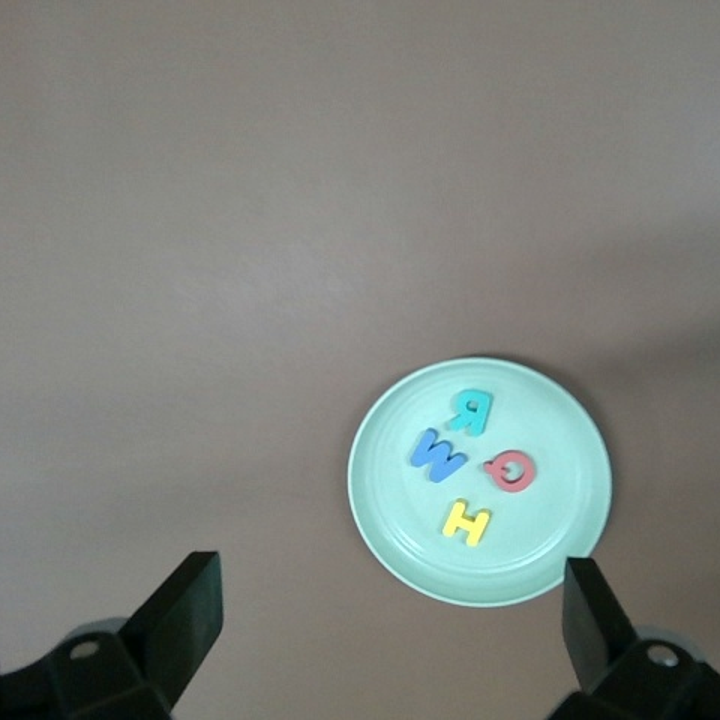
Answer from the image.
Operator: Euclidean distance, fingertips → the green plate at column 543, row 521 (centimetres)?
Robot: 31.7 centimeters
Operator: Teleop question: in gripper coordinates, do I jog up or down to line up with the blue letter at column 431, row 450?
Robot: Down
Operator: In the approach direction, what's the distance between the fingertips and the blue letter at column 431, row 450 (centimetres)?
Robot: 29.3 centimeters
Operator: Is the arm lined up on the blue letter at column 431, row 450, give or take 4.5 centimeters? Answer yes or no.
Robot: Yes
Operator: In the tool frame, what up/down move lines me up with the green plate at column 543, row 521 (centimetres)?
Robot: Down by 8.6 centimeters
